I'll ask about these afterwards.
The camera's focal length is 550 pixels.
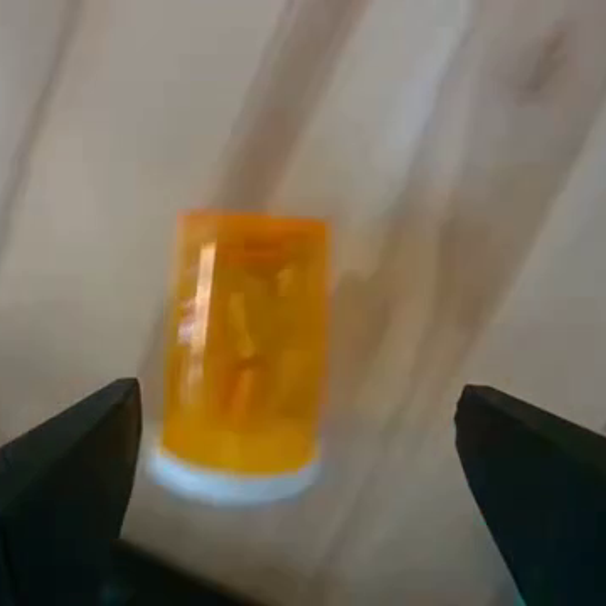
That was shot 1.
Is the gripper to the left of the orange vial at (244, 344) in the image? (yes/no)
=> no
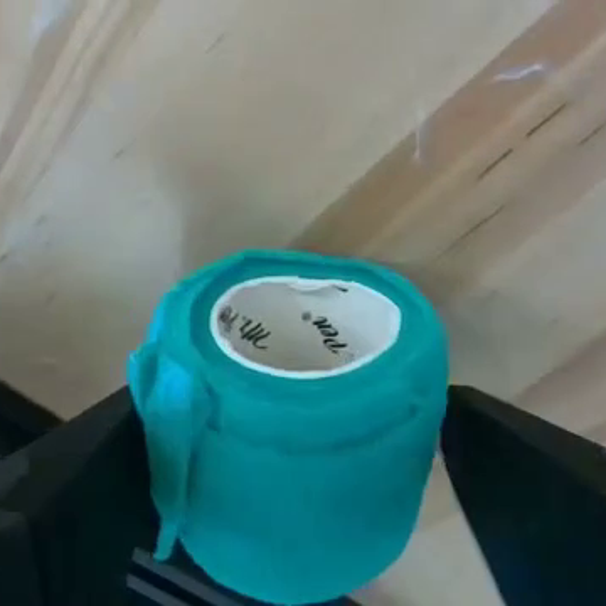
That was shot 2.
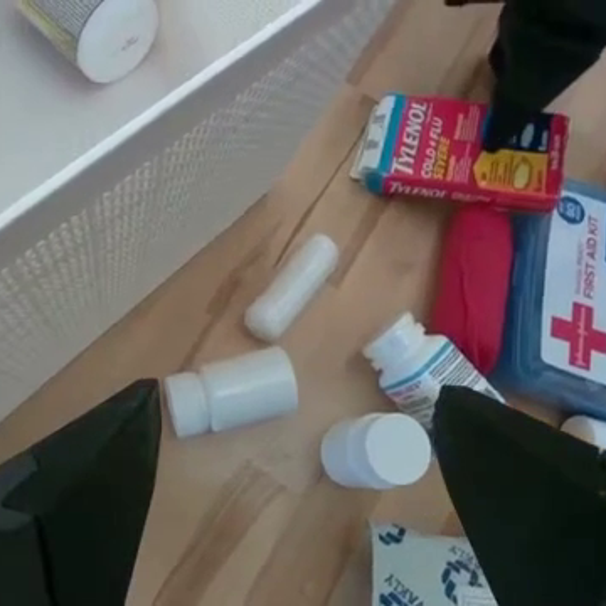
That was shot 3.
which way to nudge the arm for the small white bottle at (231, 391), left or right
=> left
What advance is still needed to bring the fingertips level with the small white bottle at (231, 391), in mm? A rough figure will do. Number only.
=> 198
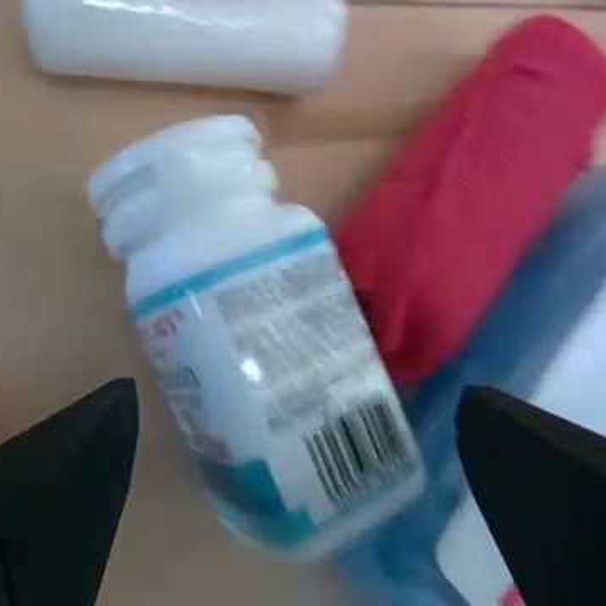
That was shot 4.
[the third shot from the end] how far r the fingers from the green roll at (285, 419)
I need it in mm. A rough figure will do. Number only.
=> 37
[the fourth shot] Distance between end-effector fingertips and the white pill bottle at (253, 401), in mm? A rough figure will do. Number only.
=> 16
